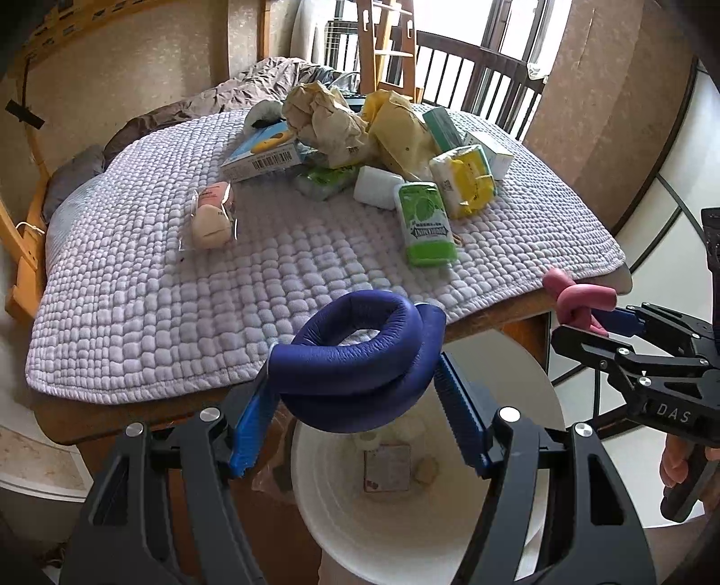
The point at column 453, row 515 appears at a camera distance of 28 cm.
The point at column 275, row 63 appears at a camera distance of 155 cm.
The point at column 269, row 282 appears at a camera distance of 17 cm.
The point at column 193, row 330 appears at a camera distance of 15 cm.
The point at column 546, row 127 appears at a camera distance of 88 cm.
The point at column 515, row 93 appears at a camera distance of 116 cm.
